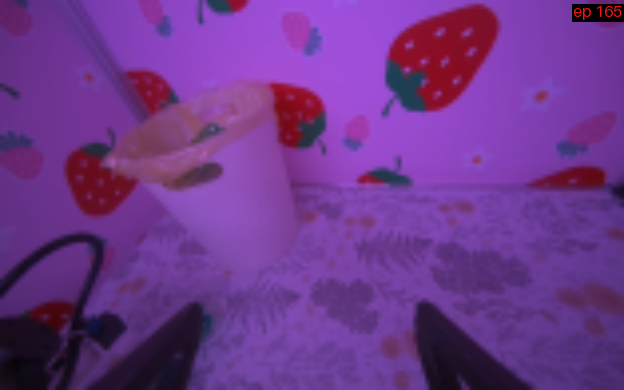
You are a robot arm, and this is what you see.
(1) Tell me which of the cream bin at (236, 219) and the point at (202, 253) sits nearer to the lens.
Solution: The cream bin at (236, 219)
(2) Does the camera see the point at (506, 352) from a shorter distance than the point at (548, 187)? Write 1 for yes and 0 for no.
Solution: 1
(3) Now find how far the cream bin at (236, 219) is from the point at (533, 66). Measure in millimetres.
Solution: Around 586 millimetres
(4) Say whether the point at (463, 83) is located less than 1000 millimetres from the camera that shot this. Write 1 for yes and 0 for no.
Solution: 1
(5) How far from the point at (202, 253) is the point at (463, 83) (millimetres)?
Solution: Around 687 millimetres
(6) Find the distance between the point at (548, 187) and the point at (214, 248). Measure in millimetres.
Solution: Around 734 millimetres
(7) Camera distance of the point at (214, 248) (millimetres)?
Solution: Around 429 millimetres
